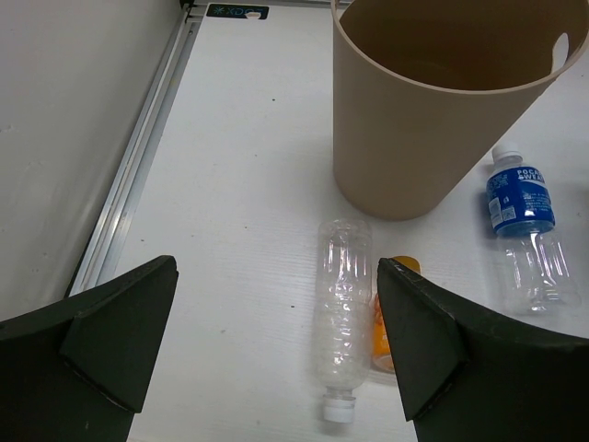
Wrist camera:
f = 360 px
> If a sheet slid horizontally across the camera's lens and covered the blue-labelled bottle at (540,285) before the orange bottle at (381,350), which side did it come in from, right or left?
right
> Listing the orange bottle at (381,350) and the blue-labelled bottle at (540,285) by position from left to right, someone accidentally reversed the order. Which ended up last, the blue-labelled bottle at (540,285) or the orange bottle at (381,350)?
the orange bottle
